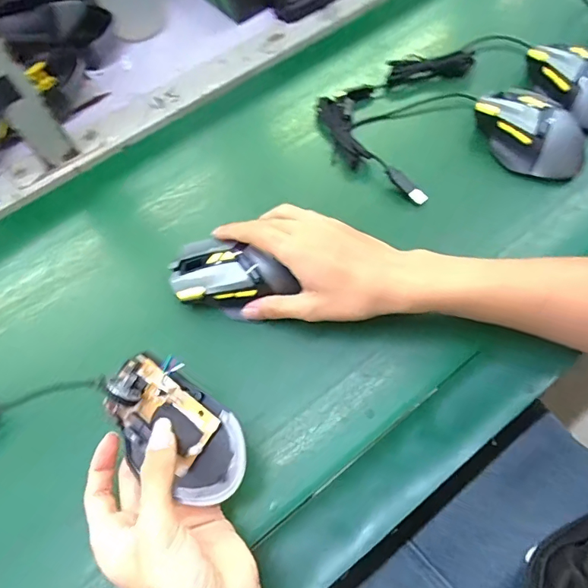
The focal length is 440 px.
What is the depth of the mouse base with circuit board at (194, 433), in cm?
28.7
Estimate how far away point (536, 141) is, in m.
0.419
